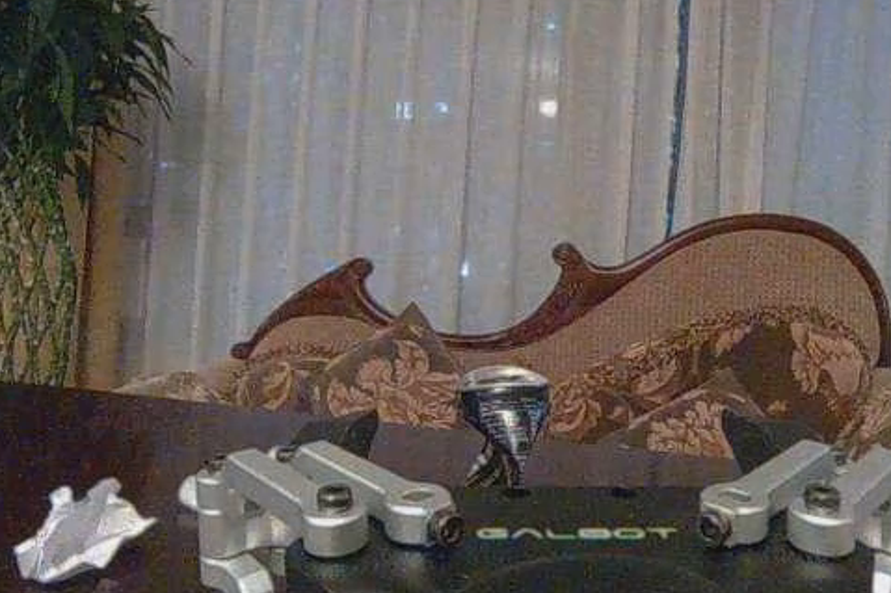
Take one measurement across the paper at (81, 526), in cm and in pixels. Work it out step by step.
True span: about 6.2 cm
Edges: (22, 578), (119, 494)
Span in pixels = sqrt((119 - 22)^2 + (578 - 494)^2) = 128 px
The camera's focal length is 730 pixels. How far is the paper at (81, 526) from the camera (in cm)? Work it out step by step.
Depth = focal length * true span / span in pixels = 730 * 6.2 / 128 = 35.4 cm
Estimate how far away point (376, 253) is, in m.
2.63
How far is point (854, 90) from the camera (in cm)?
243.1
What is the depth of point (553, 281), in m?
2.55
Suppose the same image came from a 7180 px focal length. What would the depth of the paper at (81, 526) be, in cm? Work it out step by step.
Depth = focal length * true span / span in pixels = 7180 * 6.2 / 128 = 347.8 cm
